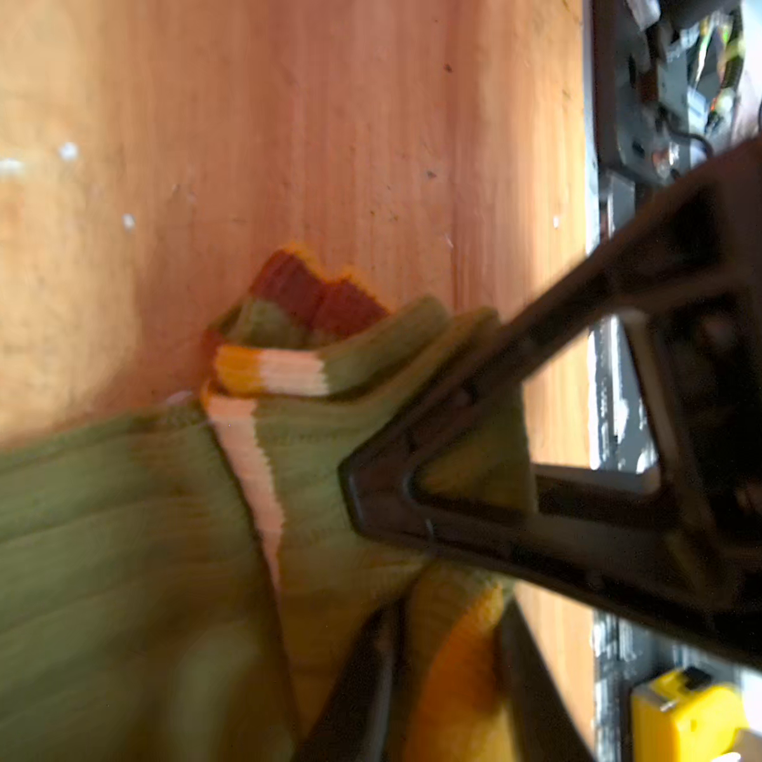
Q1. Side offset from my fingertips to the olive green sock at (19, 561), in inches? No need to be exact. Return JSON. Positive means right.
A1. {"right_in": -3}

